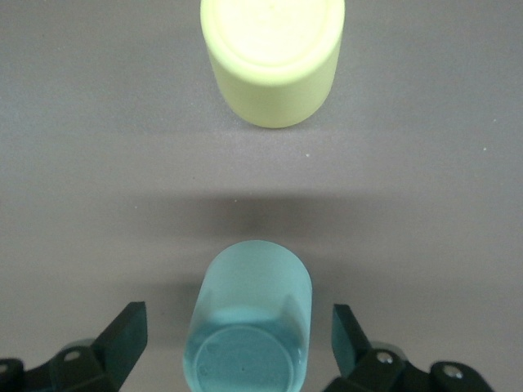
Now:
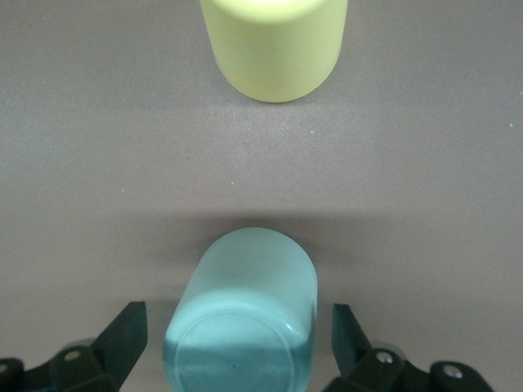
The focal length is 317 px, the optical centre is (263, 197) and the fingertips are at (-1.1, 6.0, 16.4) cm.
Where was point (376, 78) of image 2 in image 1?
[365, 107]
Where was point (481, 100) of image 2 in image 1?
[459, 127]
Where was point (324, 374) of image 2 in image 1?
[323, 367]
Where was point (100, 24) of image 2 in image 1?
[112, 54]
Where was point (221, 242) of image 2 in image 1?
[226, 253]
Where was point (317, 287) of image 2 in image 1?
[312, 293]
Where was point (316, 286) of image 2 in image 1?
[311, 292]
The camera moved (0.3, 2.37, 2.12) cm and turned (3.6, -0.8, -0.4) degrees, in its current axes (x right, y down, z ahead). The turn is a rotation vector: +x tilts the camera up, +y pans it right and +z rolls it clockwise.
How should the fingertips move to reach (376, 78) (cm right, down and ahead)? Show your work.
Same point in image 1: (365, 107)
Lens distortion: small
With the camera's turn undone = (365, 107) rotated by (-3.6, 0.8, 0.4) degrees = (369, 129)
Shift in y = 129 − 78 = 51 px
Pixels from centre = 129 − 197 = -68 px
Depth = (focal length × move down − pixels from centre × move ahead) / shift = (317 × 2.37 − (-68) × 2.12) / 51 = (751.29 − (-144.16)) / 51 = 895.45 / 51 = 17.6 cm
Right of the camera = (x − centre x) × depth / focal length = (376 − 263) × 17.6 / 317 = 6.3 cm
Down from the camera = (y − centre y) × depth / focal length = (78 − 197) × 17.6 / 317 = -6.6 cm
Offset = (right, down, depth) − fingertips = (6.3, -6.6, 17.6) − (-1.1, 6.0, 16.4) = (7.4, -12.6, 1.2) cm
Between the fingers? no
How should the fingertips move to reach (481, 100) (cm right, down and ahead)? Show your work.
Same point in image 1: (459, 127)
Lens distortion: small
With the camera's turn undone = (459, 127) rotated by (-3.6, 0.8, 0.4) degrees = (463, 148)
Shift in y = 148 − 100 = 48 px
Pixels from centre = 148 − 197 = -49 px
Depth = (focal length × move down − pixels from centre × move ahead) / shift = (317 × 2.37 − (-49) × 2.12) / 48 = (751.29 − (-103.88)) / 48 = 855.17 / 48 = 17.8 cm
Right of the camera ≈ 12.4 cm
Down from the camera ≈ -5.5 cm
Offset = (right, down, depth) − fingertips = (12.4, -5.5, 17.8) − (-1.1, 6.0, 16.4) = (13.5, -11.5, 1.4) cm
Between the fingers? no
